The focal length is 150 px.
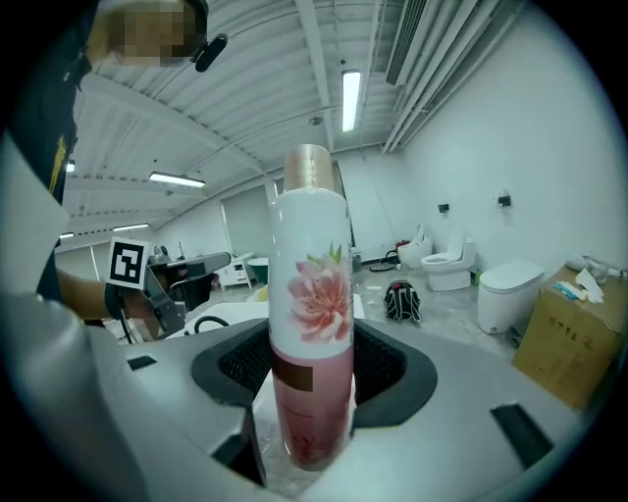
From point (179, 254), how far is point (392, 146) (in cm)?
689.8

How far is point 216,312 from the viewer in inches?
50.06

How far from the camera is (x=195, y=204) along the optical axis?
11.705 feet

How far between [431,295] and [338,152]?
329.9 centimetres

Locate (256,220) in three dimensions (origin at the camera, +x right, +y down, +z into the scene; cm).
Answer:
(-146.0, -70.4, 358.7)

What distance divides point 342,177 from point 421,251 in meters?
2.22

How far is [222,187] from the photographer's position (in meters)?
3.31

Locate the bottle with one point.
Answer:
(312, 325)

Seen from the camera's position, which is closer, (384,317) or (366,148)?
(384,317)

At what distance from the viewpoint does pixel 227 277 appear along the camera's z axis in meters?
3.45

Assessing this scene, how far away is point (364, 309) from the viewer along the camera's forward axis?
1.68 meters

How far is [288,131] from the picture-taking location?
83.94 inches

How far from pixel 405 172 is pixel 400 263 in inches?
78.14

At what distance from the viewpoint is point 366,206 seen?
3094mm

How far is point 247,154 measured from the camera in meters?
2.45

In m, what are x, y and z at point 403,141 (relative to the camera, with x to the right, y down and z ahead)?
(1.821, -2.164, 2.363)

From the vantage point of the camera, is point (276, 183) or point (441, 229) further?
point (276, 183)

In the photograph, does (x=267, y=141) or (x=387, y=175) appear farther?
(x=387, y=175)
